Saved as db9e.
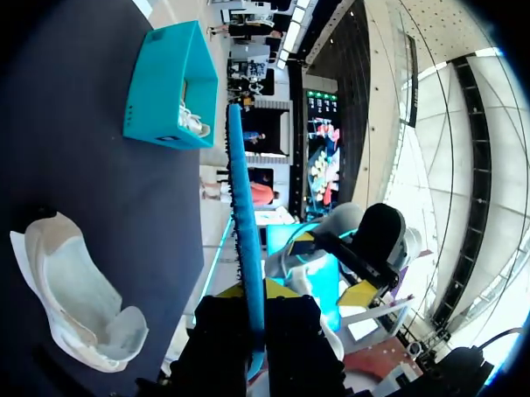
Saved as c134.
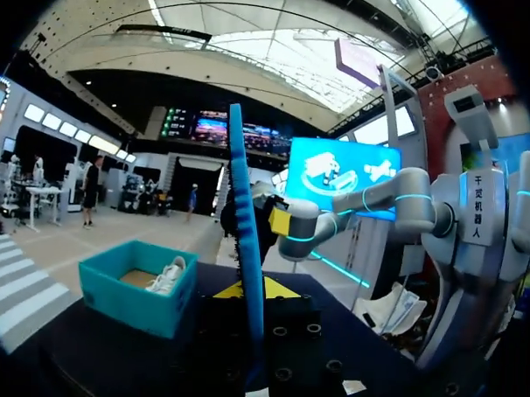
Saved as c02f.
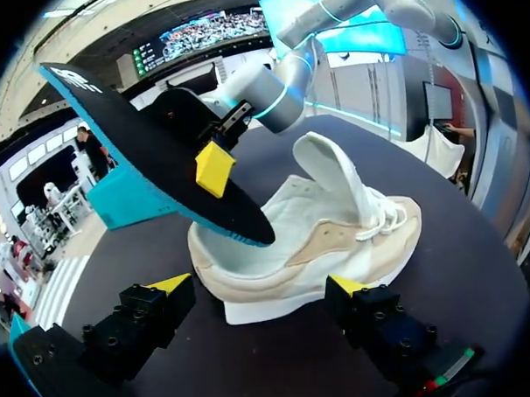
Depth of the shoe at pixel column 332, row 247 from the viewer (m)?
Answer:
0.13
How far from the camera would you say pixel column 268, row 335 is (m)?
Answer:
0.16
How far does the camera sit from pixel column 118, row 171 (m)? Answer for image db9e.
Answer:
0.30
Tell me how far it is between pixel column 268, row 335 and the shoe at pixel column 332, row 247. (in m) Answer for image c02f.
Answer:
0.12
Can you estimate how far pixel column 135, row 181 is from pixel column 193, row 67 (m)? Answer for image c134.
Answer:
4.66
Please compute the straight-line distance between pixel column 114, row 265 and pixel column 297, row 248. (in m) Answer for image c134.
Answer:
0.64
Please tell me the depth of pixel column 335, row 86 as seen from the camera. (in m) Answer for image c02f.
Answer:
4.08
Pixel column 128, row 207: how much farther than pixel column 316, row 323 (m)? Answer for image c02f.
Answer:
0.23
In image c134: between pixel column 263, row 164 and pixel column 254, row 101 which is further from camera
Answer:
pixel column 263, row 164
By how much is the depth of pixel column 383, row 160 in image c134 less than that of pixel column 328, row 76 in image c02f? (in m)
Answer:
2.78
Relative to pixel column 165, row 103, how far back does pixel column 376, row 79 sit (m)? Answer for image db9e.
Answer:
3.97
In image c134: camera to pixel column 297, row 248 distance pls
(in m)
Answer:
0.50
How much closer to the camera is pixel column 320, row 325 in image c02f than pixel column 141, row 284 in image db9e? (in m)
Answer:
0.20
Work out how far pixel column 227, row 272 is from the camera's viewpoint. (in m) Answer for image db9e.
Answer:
4.61
